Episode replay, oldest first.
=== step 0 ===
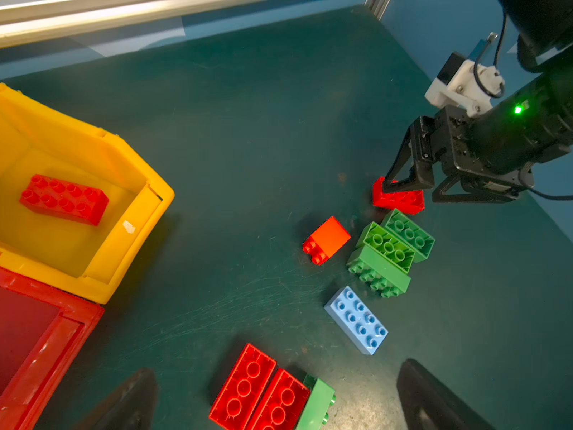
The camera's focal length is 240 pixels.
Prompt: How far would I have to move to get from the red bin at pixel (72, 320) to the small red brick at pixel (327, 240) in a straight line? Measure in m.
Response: 0.232 metres

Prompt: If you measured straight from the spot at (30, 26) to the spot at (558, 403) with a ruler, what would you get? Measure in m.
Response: 0.705 metres

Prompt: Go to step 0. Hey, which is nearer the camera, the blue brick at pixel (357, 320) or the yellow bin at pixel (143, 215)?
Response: The yellow bin

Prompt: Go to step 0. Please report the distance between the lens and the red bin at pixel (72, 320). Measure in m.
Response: 0.171 metres

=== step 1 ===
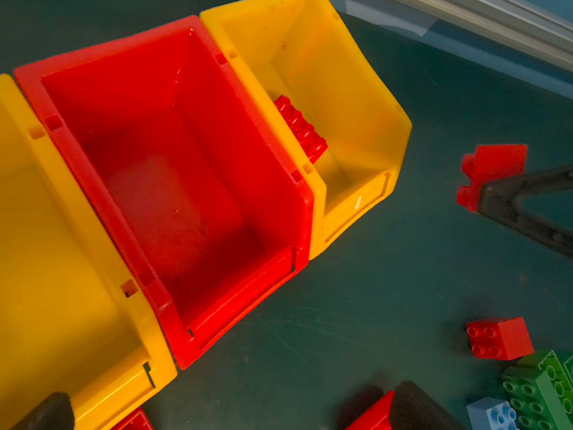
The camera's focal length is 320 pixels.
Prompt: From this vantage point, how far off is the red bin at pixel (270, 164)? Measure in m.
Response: 0.205 metres

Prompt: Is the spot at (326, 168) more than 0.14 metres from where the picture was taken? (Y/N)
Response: Y

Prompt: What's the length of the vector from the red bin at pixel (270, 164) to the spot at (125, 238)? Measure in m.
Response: 0.100 metres

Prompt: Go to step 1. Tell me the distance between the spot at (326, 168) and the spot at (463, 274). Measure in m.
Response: 0.189 metres

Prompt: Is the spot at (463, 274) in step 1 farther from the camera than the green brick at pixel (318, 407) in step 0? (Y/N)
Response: Y

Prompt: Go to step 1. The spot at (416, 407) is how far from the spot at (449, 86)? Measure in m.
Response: 0.460 metres

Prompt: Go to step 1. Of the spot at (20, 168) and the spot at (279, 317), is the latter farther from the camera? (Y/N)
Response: Y

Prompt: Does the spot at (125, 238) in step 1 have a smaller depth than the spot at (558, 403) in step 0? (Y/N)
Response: Y

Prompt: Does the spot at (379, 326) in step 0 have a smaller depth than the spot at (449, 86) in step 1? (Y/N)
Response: Y

